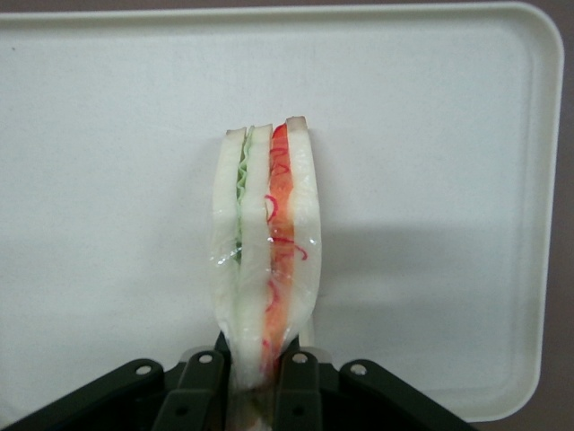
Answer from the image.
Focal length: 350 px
1. What depth would a depth sensor at the camera report for the point at (556, 206), in centimetres? Return JSON.
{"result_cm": 22.7}
2. How much more distant from the viewpoint is the point at (259, 84) than the point at (305, 131), in centimetres? Return JSON.
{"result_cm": 3.5}
3. How far does the camera sit from the point at (459, 315), in centimetres? Return JSON.
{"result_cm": 23.4}
4. How far back from the lens is the point at (527, 117), in centimetres? Return JSON.
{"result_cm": 21.8}
